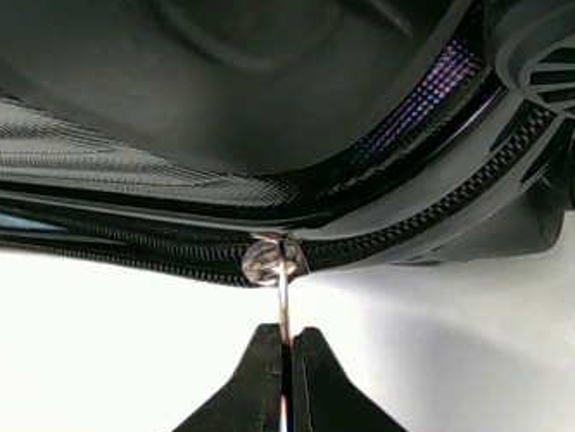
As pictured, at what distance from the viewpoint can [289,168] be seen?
0.386 ft

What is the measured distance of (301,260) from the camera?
0.15m

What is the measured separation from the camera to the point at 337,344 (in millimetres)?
251

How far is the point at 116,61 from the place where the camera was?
0.08m

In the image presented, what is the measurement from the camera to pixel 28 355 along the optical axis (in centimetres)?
33.8

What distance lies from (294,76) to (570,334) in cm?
15.7

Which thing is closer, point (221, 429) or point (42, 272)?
point (221, 429)

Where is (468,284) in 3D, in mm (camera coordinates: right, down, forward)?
(62, 23, 231)

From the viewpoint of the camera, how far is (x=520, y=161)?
0.13 metres

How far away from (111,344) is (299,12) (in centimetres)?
25.3

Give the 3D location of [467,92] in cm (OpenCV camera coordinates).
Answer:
(3.0, -2.0, 11.2)

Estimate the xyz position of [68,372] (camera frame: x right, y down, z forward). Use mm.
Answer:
(-104, 74, 322)

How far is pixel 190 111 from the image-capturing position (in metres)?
0.10

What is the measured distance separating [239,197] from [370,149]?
31 millimetres

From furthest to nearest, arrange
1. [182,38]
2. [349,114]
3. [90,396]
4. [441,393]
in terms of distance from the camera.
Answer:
[90,396]
[441,393]
[349,114]
[182,38]

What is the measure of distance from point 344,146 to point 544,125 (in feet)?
0.12

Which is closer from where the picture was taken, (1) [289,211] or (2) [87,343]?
(1) [289,211]

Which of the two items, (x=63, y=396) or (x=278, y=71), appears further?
(x=63, y=396)

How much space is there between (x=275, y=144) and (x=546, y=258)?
0.14m

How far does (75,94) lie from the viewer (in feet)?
0.29

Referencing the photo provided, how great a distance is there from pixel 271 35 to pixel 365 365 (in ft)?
0.59

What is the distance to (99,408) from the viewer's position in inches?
12.15

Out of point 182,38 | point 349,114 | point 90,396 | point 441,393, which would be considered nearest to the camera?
point 182,38
